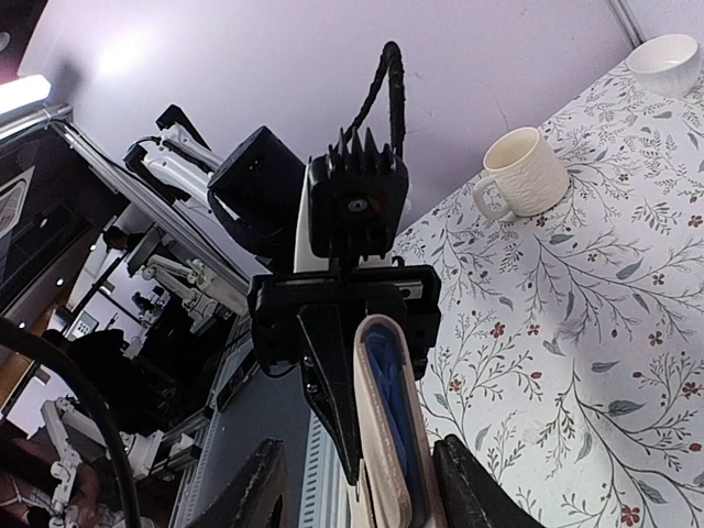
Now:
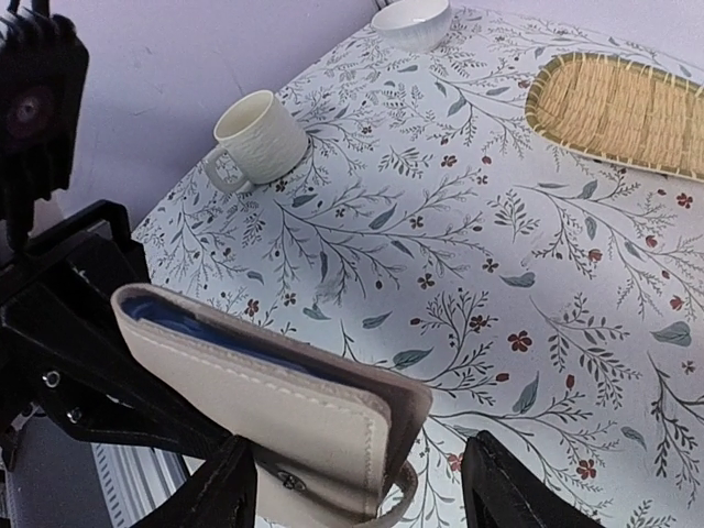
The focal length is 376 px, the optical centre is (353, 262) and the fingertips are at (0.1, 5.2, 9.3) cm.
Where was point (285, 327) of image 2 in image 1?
[523, 354]
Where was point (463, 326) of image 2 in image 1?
[677, 389]
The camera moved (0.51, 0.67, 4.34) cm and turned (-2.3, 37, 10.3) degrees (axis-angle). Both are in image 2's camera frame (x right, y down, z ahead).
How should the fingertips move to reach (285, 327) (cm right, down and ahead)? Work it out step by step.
In image 1: (523, 354)
Lens distortion: too large to triangulate
Depth by eye ≈ 34.2 cm
Right of the camera ≈ -6.4 cm
Down from the camera ≈ 6.1 cm
From the fingertips = (right, down, depth) − fingertips = (-6.4, 6.1, 34.2) − (0.1, 5.2, 9.3) = (-6.5, 0.9, 24.9) cm
Would closing now pinch that exact spot? no
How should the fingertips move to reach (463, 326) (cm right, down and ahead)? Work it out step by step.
In image 1: (677, 389)
Lens distortion: too large to triangulate
Depth by eye ≈ 27.4 cm
Right of the camera ≈ 8.3 cm
Down from the camera ≈ 4.9 cm
From the fingertips = (right, down, depth) − fingertips = (8.3, 4.9, 27.4) − (0.1, 5.2, 9.3) = (8.2, -0.3, 18.1) cm
Would closing now pinch that exact spot? no
